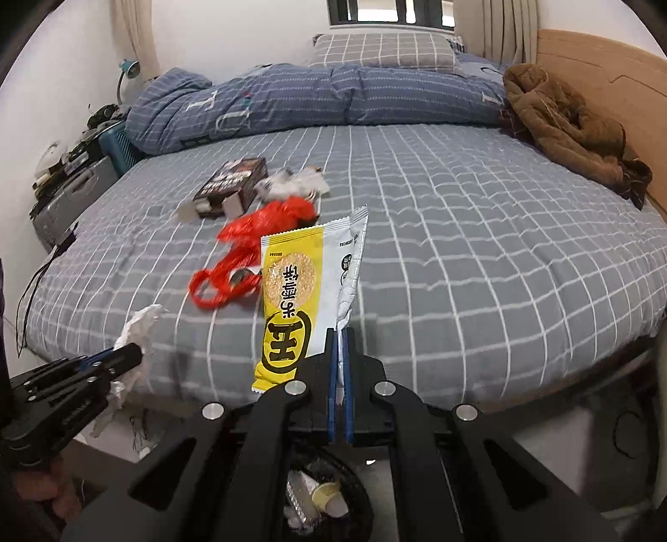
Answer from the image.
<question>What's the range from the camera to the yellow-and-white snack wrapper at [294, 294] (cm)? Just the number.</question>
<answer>16.4</answer>
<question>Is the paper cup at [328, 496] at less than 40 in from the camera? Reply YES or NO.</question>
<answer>YES</answer>
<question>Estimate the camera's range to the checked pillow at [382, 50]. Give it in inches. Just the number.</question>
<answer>29.8</answer>
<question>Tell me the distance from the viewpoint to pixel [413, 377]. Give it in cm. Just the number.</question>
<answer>20.6</answer>
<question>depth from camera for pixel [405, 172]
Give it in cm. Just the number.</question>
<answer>44.8</answer>
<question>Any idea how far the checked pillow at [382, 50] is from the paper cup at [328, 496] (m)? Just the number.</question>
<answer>1.435</answer>
